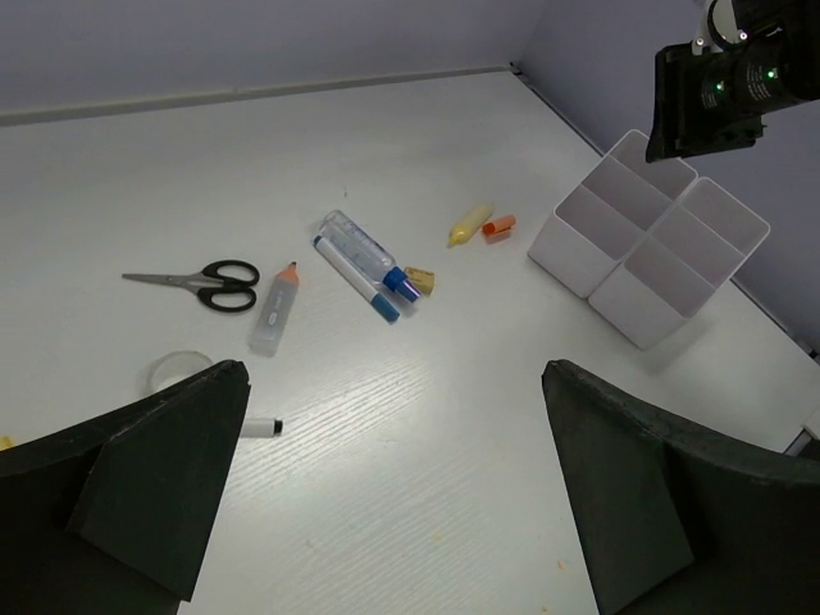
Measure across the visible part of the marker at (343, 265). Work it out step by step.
Physical size ≈ 12.3 cm
Edge pixels: (315, 237), (397, 319)
Size in the image = √((397 - 315)² + (319 - 237)²) = 116 px
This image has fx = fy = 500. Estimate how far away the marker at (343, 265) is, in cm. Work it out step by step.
Distance = focal length · physical size / size in the image = 500 · 12.3 / 116 = 53.0 cm
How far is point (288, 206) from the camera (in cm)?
54.4
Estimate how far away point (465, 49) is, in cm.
83.5
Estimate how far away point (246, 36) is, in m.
0.609
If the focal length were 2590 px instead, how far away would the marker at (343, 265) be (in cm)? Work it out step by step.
Distance = focal length · physical size / size in the image = 2590 · 12.3 / 116 = 274.6 cm
